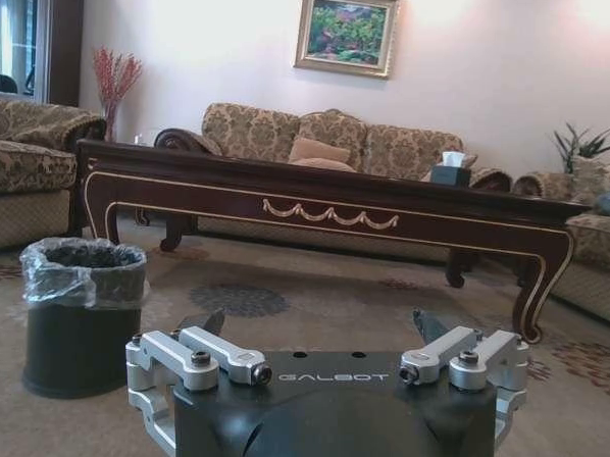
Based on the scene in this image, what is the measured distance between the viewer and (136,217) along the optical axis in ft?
9.141

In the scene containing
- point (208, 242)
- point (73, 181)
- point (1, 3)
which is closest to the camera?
point (73, 181)

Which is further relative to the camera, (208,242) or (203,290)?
(208,242)

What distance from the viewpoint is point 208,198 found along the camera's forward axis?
52.97 inches

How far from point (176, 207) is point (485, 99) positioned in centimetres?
302.4

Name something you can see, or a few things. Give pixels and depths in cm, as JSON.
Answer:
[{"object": "bin", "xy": [75, 314], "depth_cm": 73.7}]

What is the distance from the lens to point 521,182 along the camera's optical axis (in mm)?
2412

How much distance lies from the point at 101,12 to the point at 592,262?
3888 mm

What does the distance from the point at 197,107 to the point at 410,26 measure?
1922mm

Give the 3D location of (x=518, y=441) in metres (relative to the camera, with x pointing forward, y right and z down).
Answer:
(0.833, 0.445, 0.443)

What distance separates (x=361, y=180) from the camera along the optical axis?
1289 millimetres

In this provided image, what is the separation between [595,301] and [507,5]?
268.1cm

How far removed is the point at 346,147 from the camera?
3137 millimetres

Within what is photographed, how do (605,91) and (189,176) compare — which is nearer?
(189,176)

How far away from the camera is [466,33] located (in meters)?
3.317

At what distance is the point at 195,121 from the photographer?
11.205 feet

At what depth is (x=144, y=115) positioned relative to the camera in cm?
341.1

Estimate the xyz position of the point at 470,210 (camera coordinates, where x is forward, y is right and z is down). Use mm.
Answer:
(1350, 558, -61)
